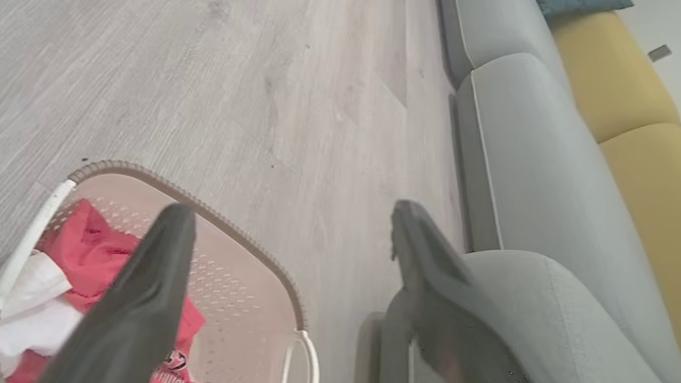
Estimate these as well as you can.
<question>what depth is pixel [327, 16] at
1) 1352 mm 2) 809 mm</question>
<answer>1) 1352 mm</answer>
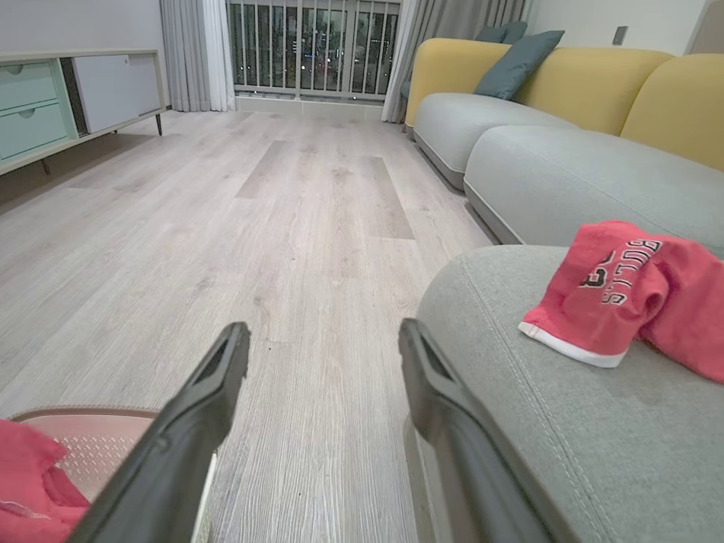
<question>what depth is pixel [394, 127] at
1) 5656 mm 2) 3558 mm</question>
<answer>2) 3558 mm</answer>
